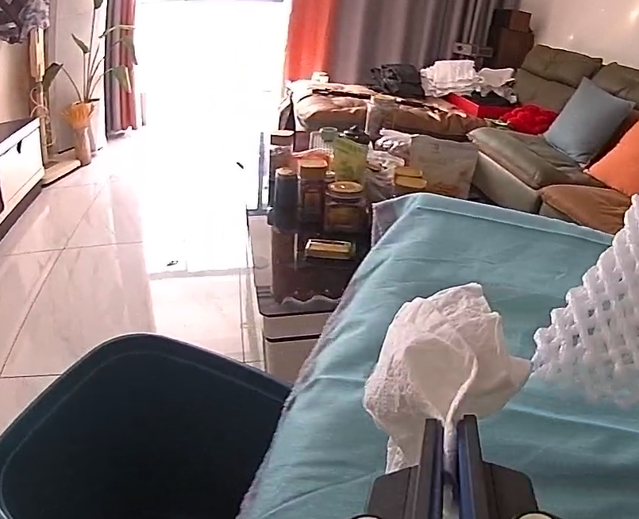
Compare point (507,88) with point (167,279): which one is closer to the camera? Reply in plain English.
Point (167,279) is in front.
Estimate how far from the lens point (46,153) is. A rough figure will do. Reply in plain English.
The camera is 8 ft from point (46,153).
Is it point (510,96) or point (244,148) that's closer to the camera? Reply in plain English.
I'd say point (510,96).
